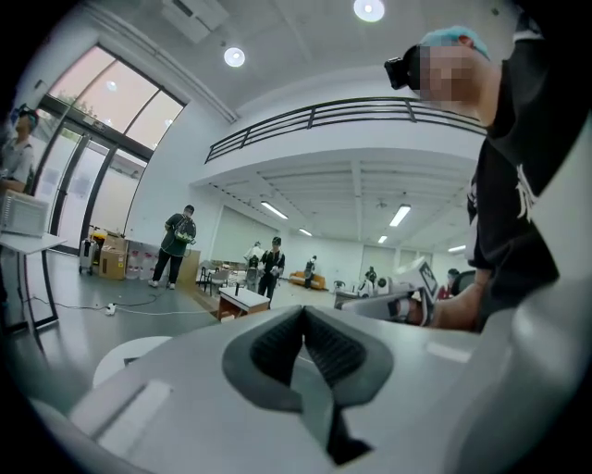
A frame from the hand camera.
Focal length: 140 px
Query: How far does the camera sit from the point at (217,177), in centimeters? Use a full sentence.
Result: The range from the camera to the point at (217,177) is 250.9 centimeters.
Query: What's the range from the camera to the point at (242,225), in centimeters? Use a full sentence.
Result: The z-distance from the camera to the point at (242,225) is 483.3 centimeters.
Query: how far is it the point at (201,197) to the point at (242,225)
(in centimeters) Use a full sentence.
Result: From the point at (201,197) to the point at (242,225) it is 179.7 centimeters.
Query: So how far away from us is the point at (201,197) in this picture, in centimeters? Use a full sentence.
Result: Looking through the camera, the point at (201,197) is about 328.4 centimeters away.
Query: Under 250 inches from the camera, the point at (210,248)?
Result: Yes.
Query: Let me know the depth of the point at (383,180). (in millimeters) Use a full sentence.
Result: The point at (383,180) has a depth from the camera of 2008 millimeters.
